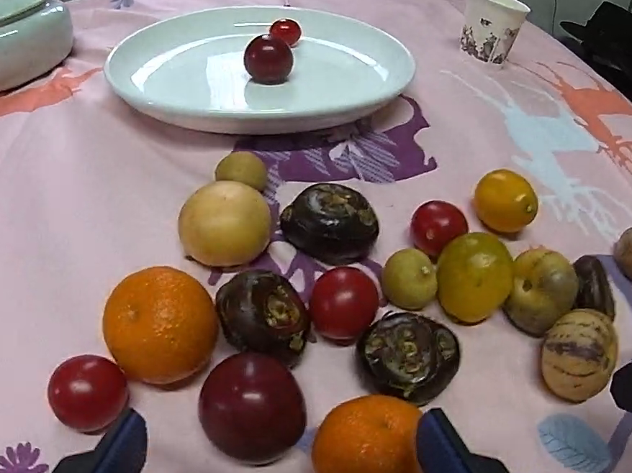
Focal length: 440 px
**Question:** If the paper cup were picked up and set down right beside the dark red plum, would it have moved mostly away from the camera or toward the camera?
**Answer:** toward the camera

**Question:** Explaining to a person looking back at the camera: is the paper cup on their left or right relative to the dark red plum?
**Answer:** left

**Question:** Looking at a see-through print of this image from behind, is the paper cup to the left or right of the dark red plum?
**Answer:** left

